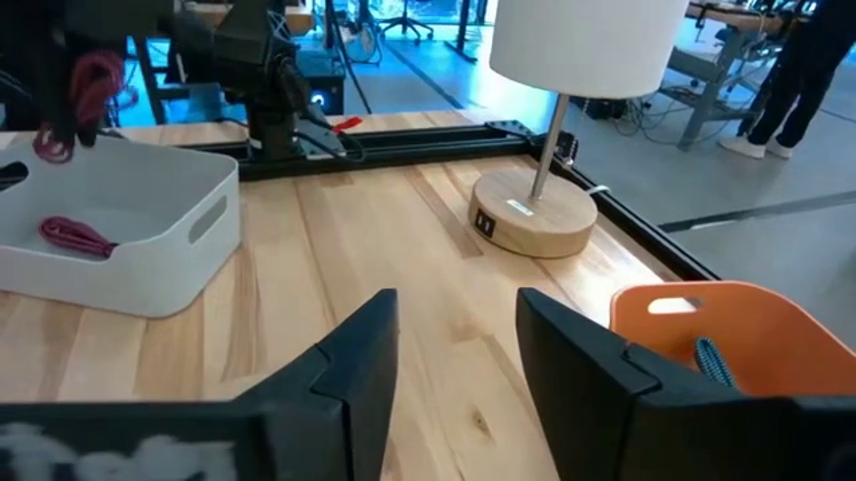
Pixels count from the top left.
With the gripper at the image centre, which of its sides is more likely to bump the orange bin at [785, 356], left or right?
right
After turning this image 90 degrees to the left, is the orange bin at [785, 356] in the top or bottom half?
top
